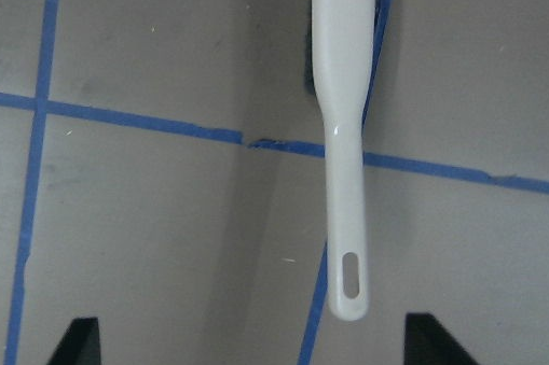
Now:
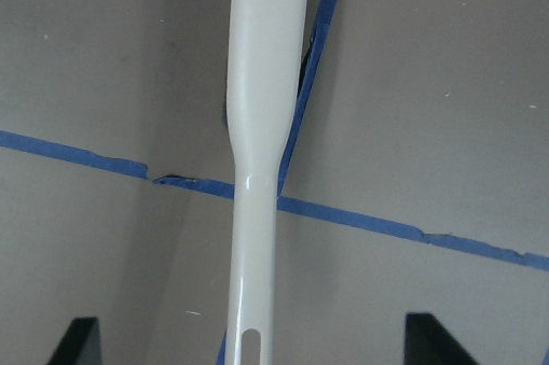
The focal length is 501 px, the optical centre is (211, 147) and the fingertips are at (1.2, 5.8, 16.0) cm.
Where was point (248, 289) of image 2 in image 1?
[344, 220]
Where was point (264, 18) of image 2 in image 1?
out of view
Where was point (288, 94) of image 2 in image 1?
[365, 52]
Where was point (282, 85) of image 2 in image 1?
[359, 45]
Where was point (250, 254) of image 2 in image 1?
[346, 188]
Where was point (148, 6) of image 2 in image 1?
out of view
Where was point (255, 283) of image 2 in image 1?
[349, 215]
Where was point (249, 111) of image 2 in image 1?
[332, 70]
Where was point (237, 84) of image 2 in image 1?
[321, 48]
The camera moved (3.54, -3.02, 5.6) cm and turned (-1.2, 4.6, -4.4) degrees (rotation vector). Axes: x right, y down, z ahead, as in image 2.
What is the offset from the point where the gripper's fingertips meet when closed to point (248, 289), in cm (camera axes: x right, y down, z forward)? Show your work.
Same point in image 1: (344, 220)
Lens distortion: small
Corrected for the turn = (344, 220) rotated by (1.2, -4.6, 4.4) degrees = (296, 216)
Shift in y = 216 - 289 = -73 px
Pixels from centre = 216 - 147 = 69 px
Depth = (focal length * move down - pixels from centre * move ahead) / shift = (501 * (-3.02) - 69 * 5.6) / (-73) = (-1513.02 - 386.4) / (-73) = -1899.42 / (-73) = 26.0 cm
Right of the camera = (x - centre x) * depth / focal length = (248 - 211) * 26.0 / 501 = 1.9 cm
Down from the camera = (y - centre y) * depth / focal length = (289 - 147) * 26.0 / 501 = 7.4 cm
Offset = (right, down, depth) - fingertips = (1.9, 7.4, 26.0) - (1.2, 5.8, 16.0) = (0.7, 1.6, 10.0) cm
If I closed now, would that point be between the fingertips? no
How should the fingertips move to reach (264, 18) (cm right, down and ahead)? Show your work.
Same point in image 1: out of view, so can't triangulate
Depth by eye: about 25.3 cm
Right of the camera = (x - centre x) * depth / focal length = (264 - 211) * 25.3 / 501 = 2.7 cm
Down from the camera = (y - centre y) * depth / focal length = (18 - 147) * 25.3 / 501 = -6.5 cm
Offset = (right, down, depth) - fingertips = (2.7, -6.5, 25.3) - (1.2, 5.8, 16.0) = (1.5, -12.3, 9.3) cm
If I closed now, would that point be between the fingertips? no
